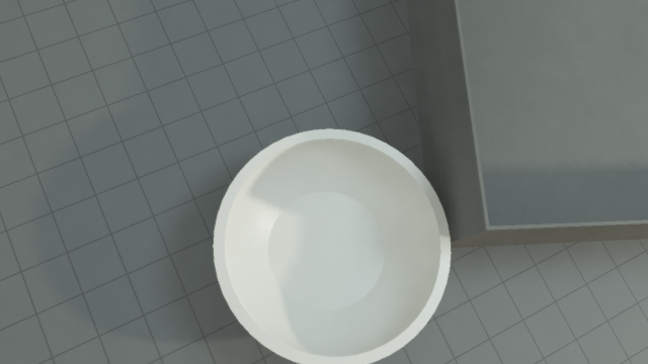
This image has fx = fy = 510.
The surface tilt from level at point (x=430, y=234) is 72 deg.
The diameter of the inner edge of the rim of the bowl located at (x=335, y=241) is 0.102 m.
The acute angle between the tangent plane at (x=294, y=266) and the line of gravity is 90 deg.
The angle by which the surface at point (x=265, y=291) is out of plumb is 50 deg.
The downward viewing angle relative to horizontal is 74 deg.
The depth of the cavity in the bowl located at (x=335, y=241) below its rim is 0.029 m.
